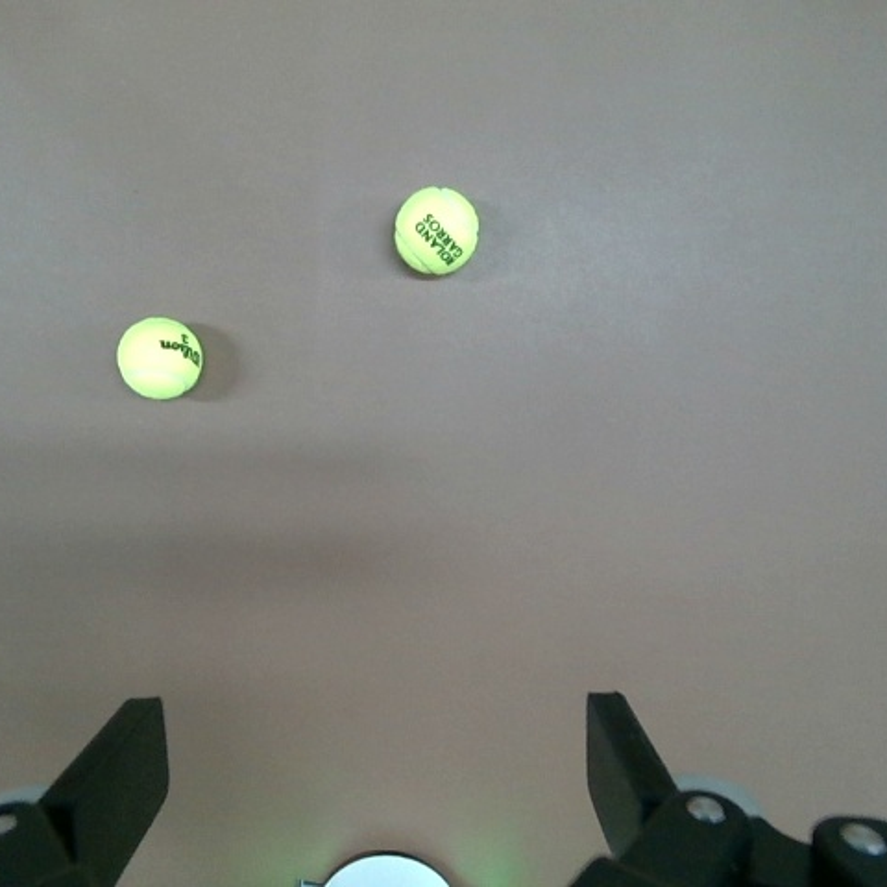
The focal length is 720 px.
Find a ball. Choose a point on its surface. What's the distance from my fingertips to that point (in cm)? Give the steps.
Where the fingertips would meet: pixel (376, 706), depth ≈ 16.4 cm
Ball: pixel (438, 220), depth ≈ 56.3 cm
Ahead = object depth − fingertip depth = 56.3 − 16.4 = 39.9 cm
Right of the fingertips ≈ 2.3 cm
Down from the fingertips ≈ -23.8 cm
Total distance = √(ahead² + right² + down²) = √(39.9² + 2.3² + (-23.8)²) = 46.5 cm
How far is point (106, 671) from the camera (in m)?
0.686
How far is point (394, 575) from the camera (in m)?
0.667
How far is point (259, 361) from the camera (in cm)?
63.7
